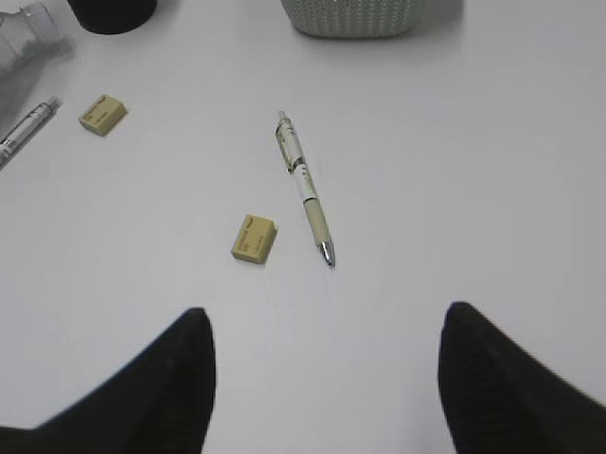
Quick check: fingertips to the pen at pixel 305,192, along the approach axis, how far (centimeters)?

27.3 centimeters

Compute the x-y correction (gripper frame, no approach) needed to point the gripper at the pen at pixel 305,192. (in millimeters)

left by 12 millimeters, then down by 59 millimeters

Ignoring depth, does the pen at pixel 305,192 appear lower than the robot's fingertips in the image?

no

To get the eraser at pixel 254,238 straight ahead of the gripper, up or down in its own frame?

down

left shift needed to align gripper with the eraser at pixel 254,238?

yes

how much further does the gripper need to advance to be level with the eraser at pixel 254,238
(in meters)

0.239 meters

